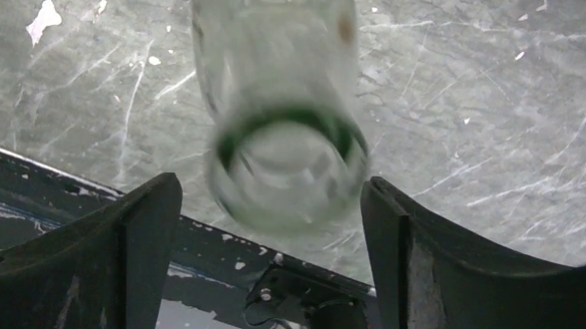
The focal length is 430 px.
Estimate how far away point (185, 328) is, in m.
0.49
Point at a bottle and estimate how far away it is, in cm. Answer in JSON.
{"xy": [275, 31], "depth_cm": 31.1}
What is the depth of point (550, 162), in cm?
40.5
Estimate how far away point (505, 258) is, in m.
0.07
